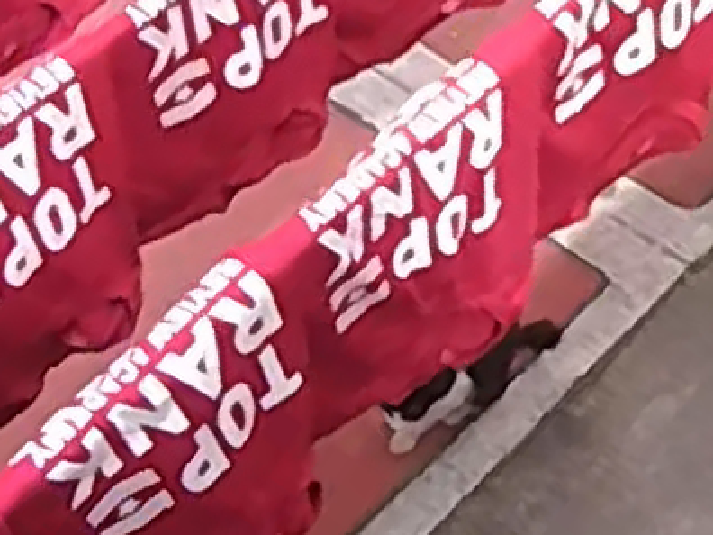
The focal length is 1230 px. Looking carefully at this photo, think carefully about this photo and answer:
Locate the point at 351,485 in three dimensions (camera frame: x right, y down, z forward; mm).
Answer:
(-6, 274, 1531)

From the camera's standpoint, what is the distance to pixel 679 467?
1.570 m

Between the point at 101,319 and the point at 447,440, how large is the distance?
0.538 meters

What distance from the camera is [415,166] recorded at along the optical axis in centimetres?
109.3

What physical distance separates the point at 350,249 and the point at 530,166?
0.810 ft

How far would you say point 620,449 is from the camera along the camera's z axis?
157.9cm

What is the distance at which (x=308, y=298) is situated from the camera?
106.7 centimetres

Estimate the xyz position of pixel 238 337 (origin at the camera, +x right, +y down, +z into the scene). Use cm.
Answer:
(-9.7, 5.8, 100.6)

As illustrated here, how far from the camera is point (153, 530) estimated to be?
1.038m

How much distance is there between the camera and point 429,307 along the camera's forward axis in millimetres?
1204

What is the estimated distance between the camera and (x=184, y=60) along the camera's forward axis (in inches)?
48.73

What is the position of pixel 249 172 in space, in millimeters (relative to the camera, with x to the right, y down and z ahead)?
(-123, -108, 1412)

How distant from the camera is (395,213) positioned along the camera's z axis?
1.109m

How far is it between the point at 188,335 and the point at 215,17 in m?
0.392

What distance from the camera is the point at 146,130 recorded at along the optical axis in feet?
4.059
